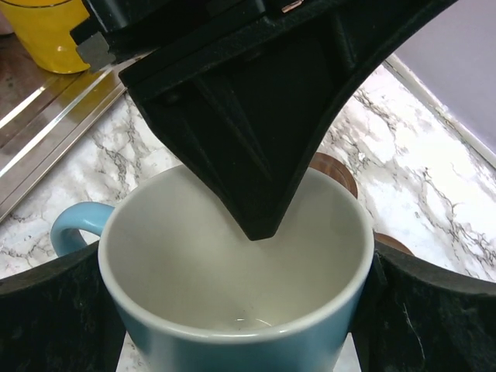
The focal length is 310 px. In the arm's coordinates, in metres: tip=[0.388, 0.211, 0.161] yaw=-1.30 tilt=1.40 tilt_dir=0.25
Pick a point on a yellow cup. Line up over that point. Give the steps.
Yellow cup: pixel (42, 23)
Going straight down, the gripper lands at: (235, 224)
Gap right in the image ≈ -0.191 m
Gap up in the image ≈ 0.240 m
Image right, in the arm's axes = (cos(yaw), sin(yaw)) = (cos(-1.30), sin(-1.30)) = (0.267, -0.964)
Image up, in the arm's axes = (-sin(yaw), cos(yaw)) = (0.964, 0.267)
Move = gap right × image right + gap up × image up = -0.191 × (0.267, -0.964) + 0.240 × (0.964, 0.267) = (0.180, 0.248) m
Goal = tip + move = (0.388, 0.211) + (0.180, 0.248) = (0.568, 0.459) m
Distance to move = √(0.180² + 0.248²) = 0.306 m
Lined up before the move (within 0.02 m)? 0.306 ≥ 0.02, so no
